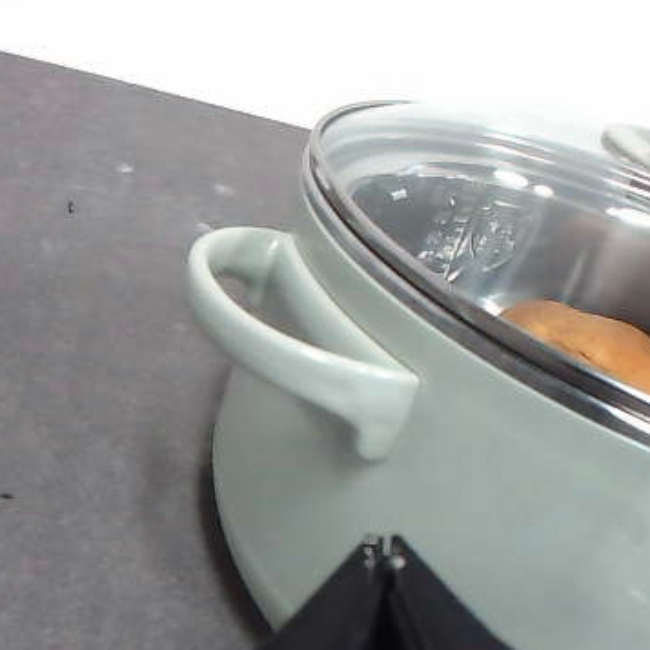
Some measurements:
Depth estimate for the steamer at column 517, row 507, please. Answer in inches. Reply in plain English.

It's roughly 7 inches from the lens.

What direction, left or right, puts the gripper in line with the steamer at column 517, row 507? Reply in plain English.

right

